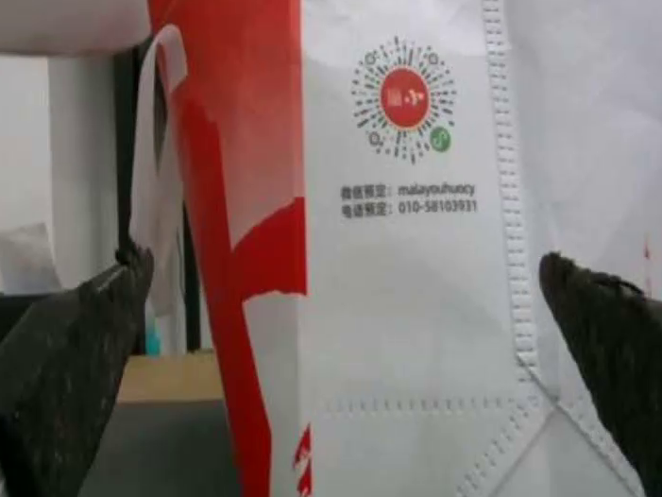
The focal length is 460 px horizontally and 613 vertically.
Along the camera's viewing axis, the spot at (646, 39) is 21.0 cm out.
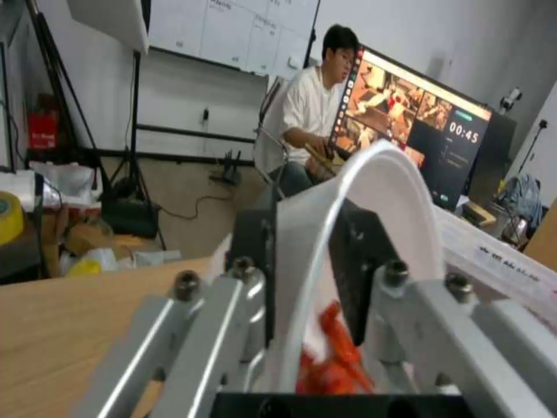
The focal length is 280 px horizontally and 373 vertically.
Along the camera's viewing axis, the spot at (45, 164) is 143.4 cm out.
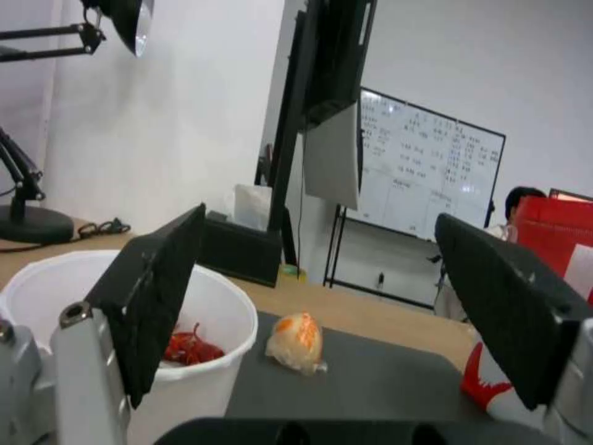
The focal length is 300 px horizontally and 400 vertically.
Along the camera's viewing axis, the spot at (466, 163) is 305.7 cm out.
